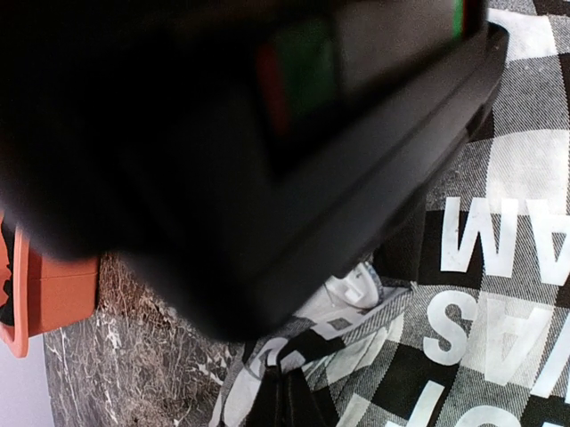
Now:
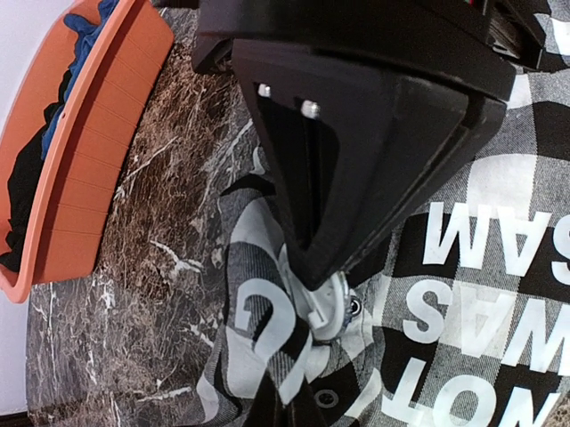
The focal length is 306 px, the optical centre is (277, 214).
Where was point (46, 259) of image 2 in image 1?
[41, 309]
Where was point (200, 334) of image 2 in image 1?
[210, 373]
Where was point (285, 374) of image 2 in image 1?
moved
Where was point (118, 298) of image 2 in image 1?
[123, 338]
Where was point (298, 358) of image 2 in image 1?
moved
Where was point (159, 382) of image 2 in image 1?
[177, 422]
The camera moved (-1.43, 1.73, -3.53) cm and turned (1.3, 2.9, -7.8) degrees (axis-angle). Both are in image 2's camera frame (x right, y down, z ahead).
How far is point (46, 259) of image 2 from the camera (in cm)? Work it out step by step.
Same point in image 1: (41, 309)
Lens distortion: too large to triangulate
Depth by eye: about 23.4 cm
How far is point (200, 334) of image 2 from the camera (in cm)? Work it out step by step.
Same point in image 1: (210, 373)
Lens distortion: too large to triangulate
Depth by eye: about 23.9 cm
